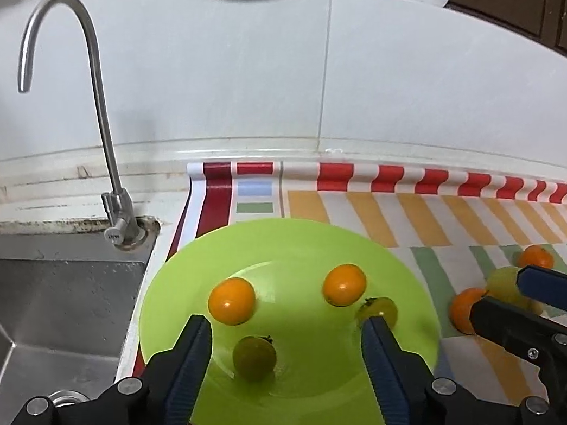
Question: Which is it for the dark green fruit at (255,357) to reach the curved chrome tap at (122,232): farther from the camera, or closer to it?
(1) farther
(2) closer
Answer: (1)

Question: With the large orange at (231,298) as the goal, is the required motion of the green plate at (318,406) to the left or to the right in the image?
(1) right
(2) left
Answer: (2)

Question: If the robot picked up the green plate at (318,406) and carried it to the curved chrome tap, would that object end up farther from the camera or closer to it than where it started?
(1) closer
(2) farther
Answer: (2)

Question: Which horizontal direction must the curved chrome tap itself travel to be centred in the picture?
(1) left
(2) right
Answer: (2)

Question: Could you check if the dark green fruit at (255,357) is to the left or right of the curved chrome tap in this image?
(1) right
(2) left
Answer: (1)

